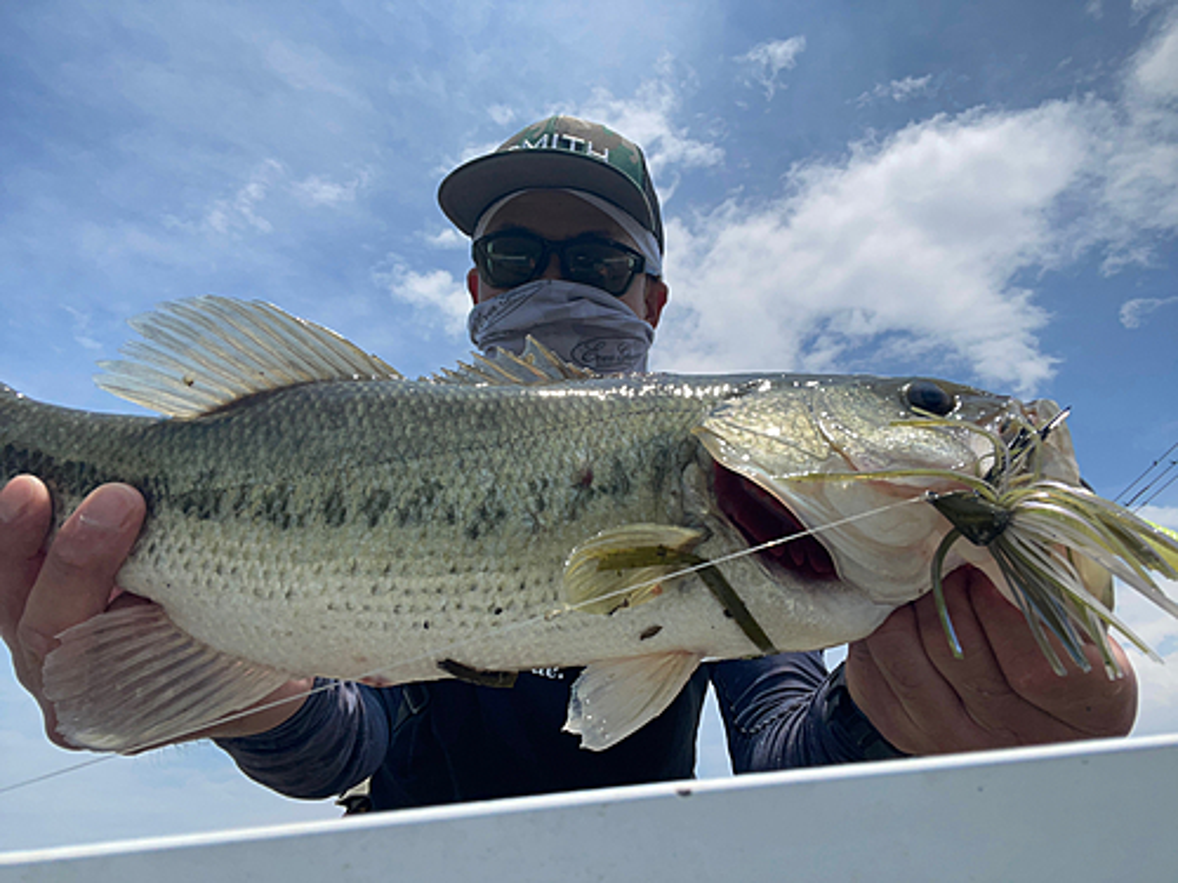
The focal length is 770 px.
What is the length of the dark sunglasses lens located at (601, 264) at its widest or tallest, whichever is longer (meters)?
I'd put the dark sunglasses lens located at (601, 264) at 0.062 m.

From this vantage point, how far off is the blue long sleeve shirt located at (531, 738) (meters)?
The depth is 0.513 m.

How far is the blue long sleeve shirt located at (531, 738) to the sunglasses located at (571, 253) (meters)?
About 0.388 m apart.

